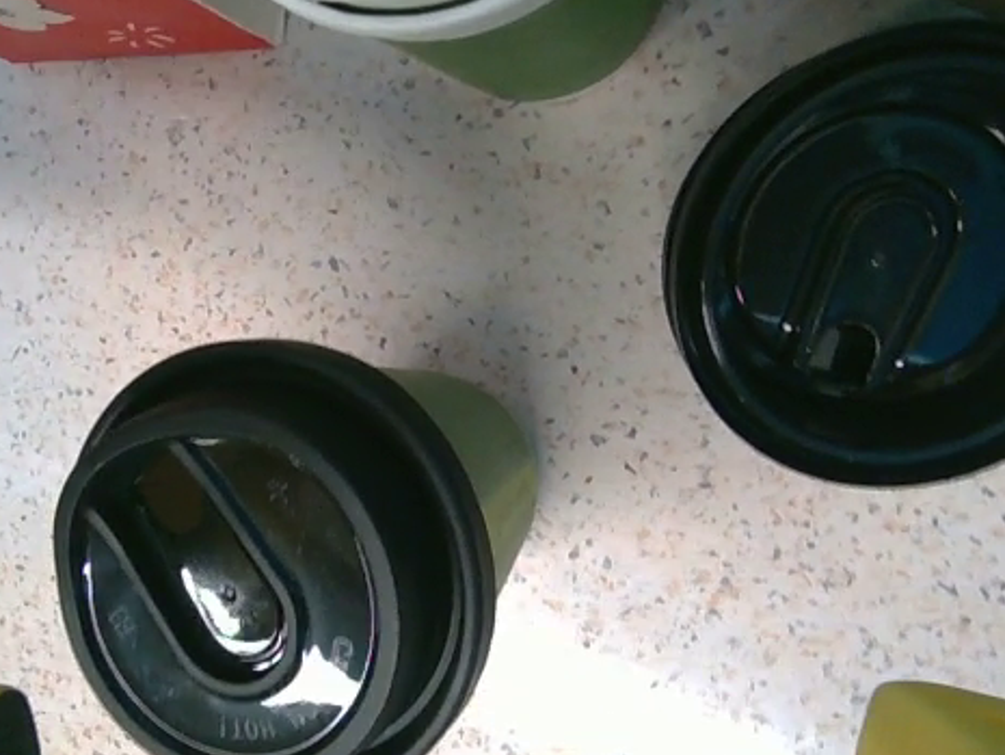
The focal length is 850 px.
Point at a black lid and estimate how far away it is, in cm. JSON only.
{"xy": [271, 572], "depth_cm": 14.2}
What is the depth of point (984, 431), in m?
0.170
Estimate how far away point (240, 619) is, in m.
0.149
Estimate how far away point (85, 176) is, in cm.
29.4
